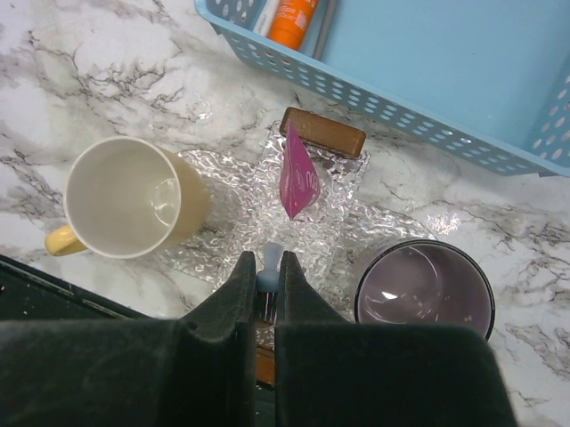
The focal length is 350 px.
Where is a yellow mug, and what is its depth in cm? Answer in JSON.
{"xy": [135, 200], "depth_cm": 29.8}
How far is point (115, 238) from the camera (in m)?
0.25
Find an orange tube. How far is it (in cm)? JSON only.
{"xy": [294, 15], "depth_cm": 29.1}
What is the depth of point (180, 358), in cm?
4.1
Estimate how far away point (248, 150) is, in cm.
32.5
